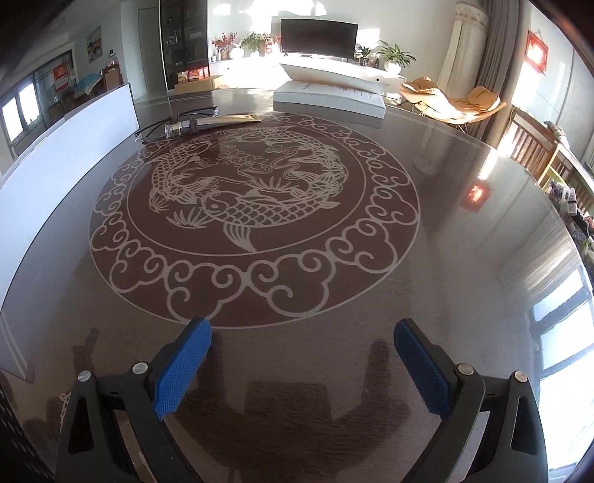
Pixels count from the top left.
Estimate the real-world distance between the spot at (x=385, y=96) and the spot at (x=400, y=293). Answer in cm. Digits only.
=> 277.6
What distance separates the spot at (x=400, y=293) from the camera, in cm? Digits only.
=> 12.9
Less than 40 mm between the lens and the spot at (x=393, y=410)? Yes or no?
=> No.
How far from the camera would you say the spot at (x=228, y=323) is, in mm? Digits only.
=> 112
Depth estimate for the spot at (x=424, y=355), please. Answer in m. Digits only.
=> 0.074
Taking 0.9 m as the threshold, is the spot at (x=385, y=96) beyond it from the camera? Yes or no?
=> Yes.
